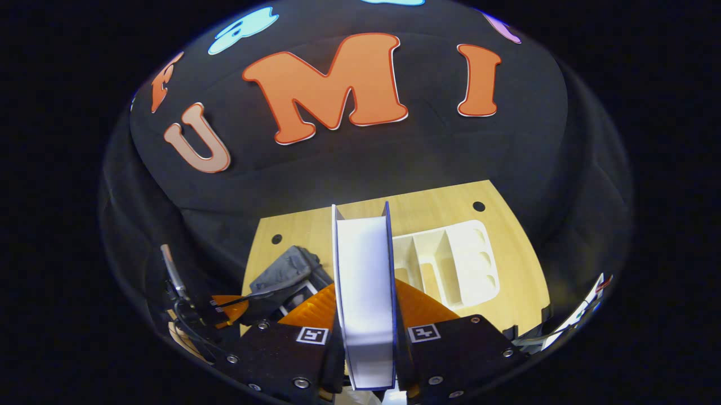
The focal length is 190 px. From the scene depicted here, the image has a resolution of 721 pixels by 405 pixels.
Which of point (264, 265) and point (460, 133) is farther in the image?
point (264, 265)

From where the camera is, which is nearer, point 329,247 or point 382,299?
point 382,299

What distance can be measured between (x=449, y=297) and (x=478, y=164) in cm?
53.1

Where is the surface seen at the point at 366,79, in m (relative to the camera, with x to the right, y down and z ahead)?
(0.011, -0.330, 0.310)

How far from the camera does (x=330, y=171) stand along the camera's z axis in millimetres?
561

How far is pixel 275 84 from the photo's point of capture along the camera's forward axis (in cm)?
28.6

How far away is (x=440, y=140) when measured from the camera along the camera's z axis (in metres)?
0.47

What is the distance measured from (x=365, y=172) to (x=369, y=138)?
0.14m

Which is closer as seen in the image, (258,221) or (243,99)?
(243,99)

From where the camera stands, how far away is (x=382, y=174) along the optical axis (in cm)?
59.0

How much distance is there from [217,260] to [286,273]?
716 millimetres

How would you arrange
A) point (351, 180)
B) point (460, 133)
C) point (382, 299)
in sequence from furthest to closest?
1. point (351, 180)
2. point (460, 133)
3. point (382, 299)

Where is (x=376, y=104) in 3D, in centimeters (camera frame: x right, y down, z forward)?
(3.6, -28.4, 37.1)

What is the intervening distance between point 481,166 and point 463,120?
0.25m

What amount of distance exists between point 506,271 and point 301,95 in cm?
79.6

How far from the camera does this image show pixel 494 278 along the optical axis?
0.949ft

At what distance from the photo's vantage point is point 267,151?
1.500 feet

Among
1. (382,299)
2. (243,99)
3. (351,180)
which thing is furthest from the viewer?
(351,180)

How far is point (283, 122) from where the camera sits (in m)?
0.39

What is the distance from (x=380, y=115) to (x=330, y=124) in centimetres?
13.0

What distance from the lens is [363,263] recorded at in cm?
11.4

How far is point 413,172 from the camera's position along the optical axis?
0.59 metres

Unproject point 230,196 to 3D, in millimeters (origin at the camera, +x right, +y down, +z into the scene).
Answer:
(-509, -46, 565)
